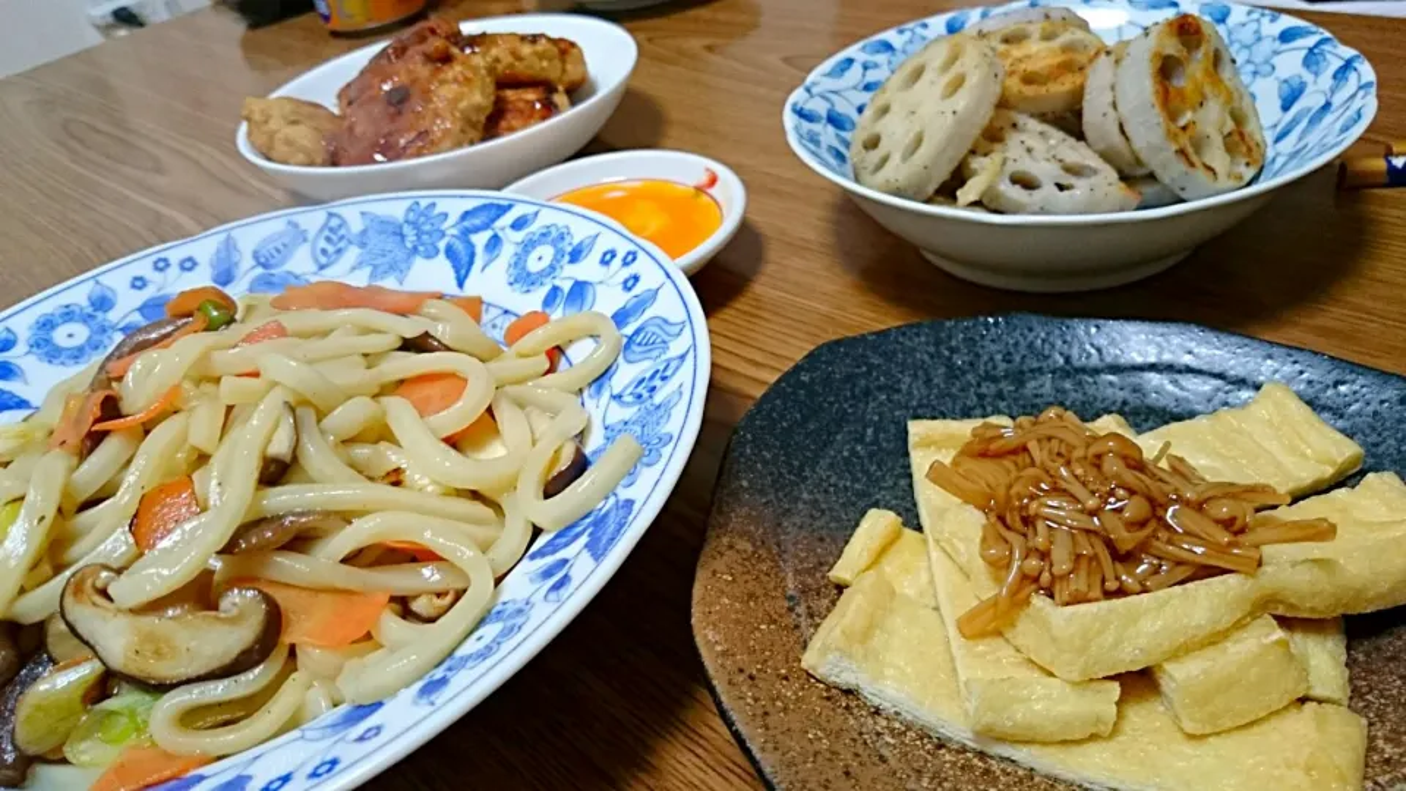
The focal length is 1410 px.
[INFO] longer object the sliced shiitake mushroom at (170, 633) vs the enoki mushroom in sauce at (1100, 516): the enoki mushroom in sauce
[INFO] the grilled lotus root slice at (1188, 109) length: 5.5 cm
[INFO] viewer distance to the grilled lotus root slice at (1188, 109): 43.0 cm
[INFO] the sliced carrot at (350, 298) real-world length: 5.2 cm
